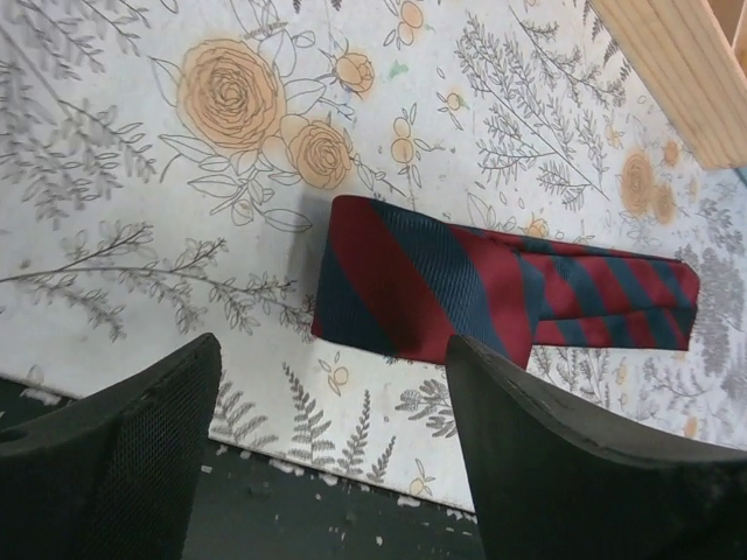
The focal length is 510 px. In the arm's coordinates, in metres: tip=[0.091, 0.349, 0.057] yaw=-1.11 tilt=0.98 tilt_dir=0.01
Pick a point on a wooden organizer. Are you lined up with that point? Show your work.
Wooden organizer: at (716, 51)
Spot straight below the gripper: (265, 331)
Gap right in the picture ≈ 0.274 m
Gap up in the picture ≈ 0.152 m
Picture right, in the arm's axes = (cos(yaw), sin(yaw)) = (cos(-1.11), sin(-1.11)) = (0.445, -0.896)
Picture up, in the arm's axes = (-sin(yaw), cos(yaw)) = (0.896, 0.445)
Move = gap right × picture right + gap up × picture up = 0.274 × (0.445, -0.896) + 0.152 × (0.896, 0.445) = (0.258, -0.178) m
Goal = tip + move = (0.091, 0.349) + (0.258, -0.178) = (0.349, 0.171) m
Distance to move = √(0.258² + (-0.178)²) = 0.313 m
Lined up (within 0.02 m)? 0.313 ≥ 0.02, so no
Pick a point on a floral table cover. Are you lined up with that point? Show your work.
Floral table cover: at (104, 151)
Spot straight below the gripper: (265, 331)
Gap right in the picture ≈ -0.055 m
Gap up in the picture ≈ 0.061 m
Picture right, in the arm's axes = (cos(yaw), sin(yaw)) = (cos(-1.11), sin(-1.11)) = (0.445, -0.896)
Picture up, in the arm's axes = (-sin(yaw), cos(yaw)) = (0.896, 0.445)
Move = gap right × picture right + gap up × picture up = -0.055 × (0.445, -0.896) + 0.061 × (0.896, 0.445) = (0.030, 0.076) m
Goal = tip + move = (0.091, 0.349) + (0.030, 0.076) = (0.121, 0.425) m
Distance to move = √(0.030² + 0.076²) = 0.082 m
Lined up (within 0.02 m)? 0.082 ≥ 0.02, so no
